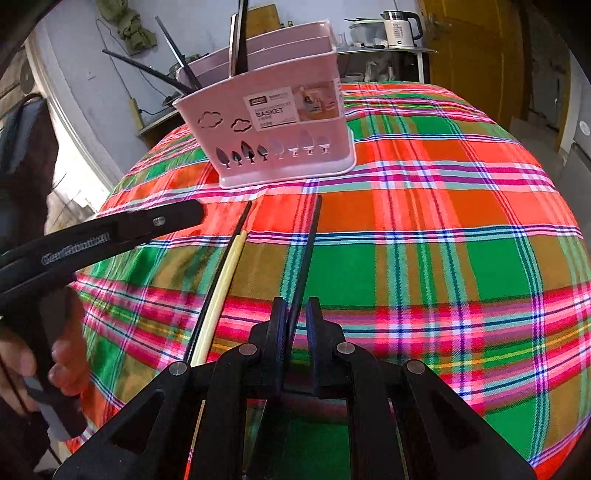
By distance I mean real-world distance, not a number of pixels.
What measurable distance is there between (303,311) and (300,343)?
0.019m

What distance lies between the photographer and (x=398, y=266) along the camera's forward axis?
128 millimetres

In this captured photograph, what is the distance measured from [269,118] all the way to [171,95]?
136.7 centimetres

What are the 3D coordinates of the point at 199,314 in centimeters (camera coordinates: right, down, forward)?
(-6.6, 4.7, 14.5)

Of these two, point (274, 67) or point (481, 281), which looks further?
point (274, 67)

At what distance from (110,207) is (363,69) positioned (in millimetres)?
1609

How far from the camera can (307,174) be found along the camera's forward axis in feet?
0.666

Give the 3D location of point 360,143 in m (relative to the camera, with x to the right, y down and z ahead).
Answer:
(0.070, -0.110, 0.216)

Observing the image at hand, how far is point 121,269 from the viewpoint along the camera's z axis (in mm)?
206

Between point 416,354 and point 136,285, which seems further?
point 136,285

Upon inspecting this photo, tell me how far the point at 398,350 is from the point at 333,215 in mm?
104

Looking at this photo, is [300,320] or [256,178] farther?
[256,178]

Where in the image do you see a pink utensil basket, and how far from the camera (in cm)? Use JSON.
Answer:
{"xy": [273, 129], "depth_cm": 17.3}

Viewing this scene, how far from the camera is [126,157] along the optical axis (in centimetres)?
103.4

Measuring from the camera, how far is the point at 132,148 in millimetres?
1066

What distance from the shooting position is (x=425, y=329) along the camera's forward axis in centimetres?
10.1

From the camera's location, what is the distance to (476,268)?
10.7 centimetres

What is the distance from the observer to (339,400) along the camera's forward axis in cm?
9.3
